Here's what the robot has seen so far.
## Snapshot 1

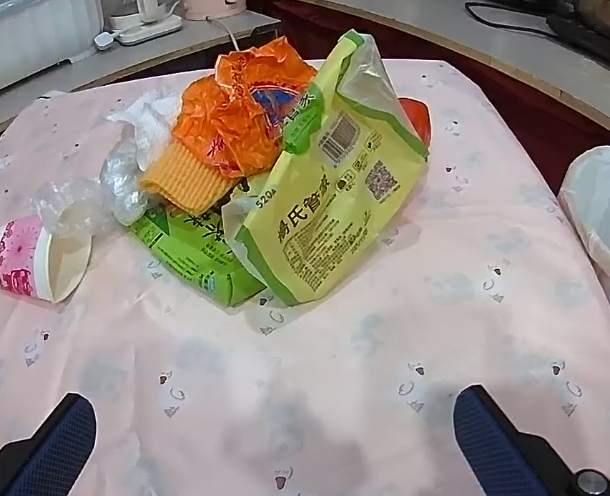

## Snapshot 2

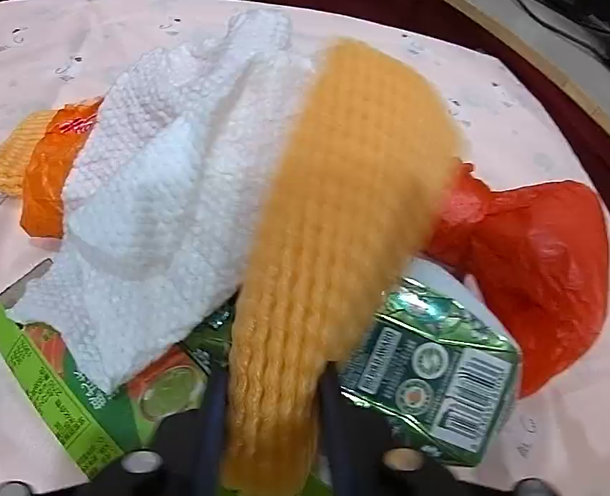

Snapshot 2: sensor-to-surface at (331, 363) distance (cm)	11.4
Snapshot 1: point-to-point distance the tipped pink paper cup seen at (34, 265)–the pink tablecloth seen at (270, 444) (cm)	21.8
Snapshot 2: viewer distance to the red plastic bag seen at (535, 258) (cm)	16.4
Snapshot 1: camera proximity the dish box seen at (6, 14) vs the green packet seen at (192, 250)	green packet
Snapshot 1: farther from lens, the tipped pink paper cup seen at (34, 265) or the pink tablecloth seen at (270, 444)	tipped pink paper cup
